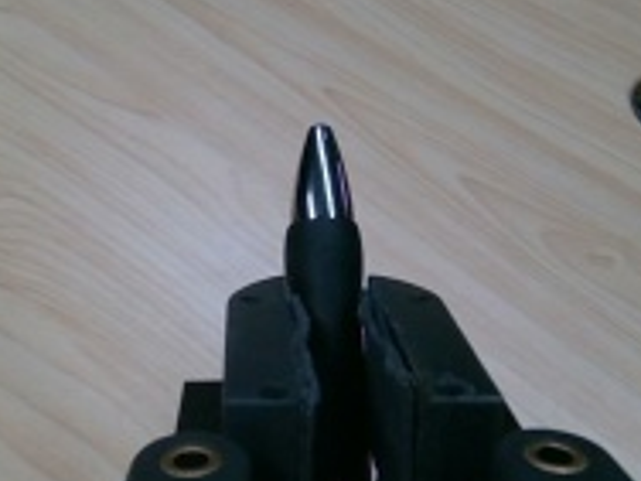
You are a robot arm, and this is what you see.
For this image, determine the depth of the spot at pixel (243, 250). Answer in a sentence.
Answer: The z-distance from the camera to the spot at pixel (243, 250) is 280 mm.
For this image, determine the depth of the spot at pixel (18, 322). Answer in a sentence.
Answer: The z-distance from the camera to the spot at pixel (18, 322) is 258 mm.
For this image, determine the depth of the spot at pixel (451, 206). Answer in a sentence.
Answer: The z-distance from the camera to the spot at pixel (451, 206) is 296 mm.
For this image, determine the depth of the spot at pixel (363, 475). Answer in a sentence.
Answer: The z-distance from the camera to the spot at pixel (363, 475) is 90 mm.
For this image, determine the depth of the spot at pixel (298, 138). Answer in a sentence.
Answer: The z-distance from the camera to the spot at pixel (298, 138) is 316 mm.
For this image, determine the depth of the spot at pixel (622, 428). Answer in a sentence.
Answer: The z-distance from the camera to the spot at pixel (622, 428) is 243 mm.
